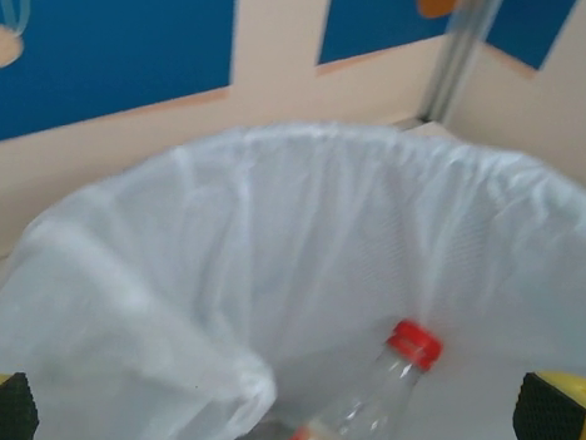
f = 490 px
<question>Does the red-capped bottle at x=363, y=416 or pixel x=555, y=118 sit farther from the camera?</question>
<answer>pixel x=555, y=118</answer>
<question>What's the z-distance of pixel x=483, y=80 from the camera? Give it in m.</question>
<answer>0.758 meters</answer>
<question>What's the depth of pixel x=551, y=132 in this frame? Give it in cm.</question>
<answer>70.3 centimeters</answer>
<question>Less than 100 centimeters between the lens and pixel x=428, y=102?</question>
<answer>yes</answer>
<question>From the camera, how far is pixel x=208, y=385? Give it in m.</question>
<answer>0.262 meters</answer>
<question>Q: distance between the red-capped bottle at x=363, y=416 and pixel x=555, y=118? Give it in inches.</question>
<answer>22.7 inches</answer>
